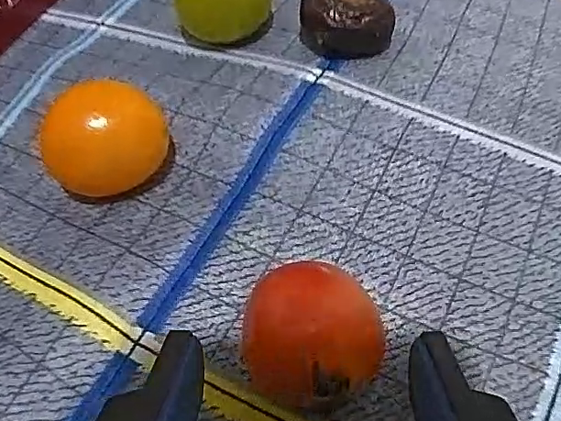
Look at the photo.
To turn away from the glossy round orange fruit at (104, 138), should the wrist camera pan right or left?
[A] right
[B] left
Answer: A
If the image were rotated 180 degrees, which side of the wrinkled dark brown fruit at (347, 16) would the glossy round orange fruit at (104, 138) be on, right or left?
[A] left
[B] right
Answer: B
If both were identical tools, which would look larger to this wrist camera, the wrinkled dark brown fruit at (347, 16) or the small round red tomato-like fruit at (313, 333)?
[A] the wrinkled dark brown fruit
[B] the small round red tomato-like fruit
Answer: B
